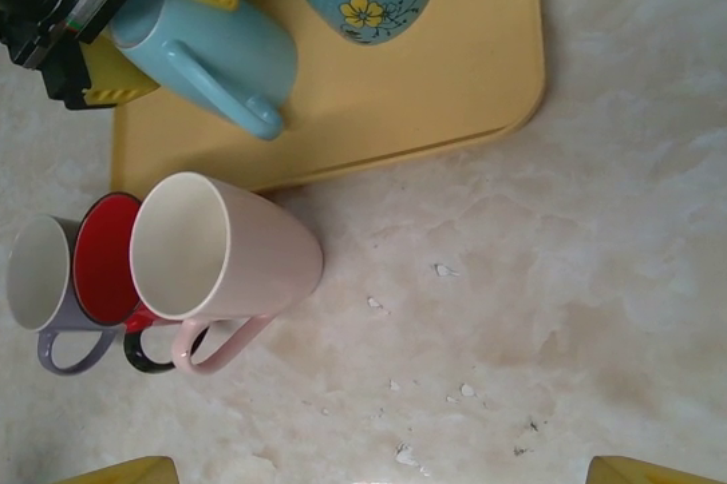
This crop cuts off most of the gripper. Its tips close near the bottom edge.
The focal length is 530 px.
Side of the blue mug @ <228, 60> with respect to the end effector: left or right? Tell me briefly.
Should be left.
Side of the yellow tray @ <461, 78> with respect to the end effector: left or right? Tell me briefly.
Should be right.
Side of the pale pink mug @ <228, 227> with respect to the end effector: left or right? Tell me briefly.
Should be left.
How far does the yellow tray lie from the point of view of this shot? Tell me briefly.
I'd estimate 32.1 cm.
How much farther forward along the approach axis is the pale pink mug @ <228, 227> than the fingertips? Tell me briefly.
Approx. 18.6 cm.
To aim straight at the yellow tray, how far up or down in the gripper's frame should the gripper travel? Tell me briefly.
That's 4.6 cm up, gripper frame.
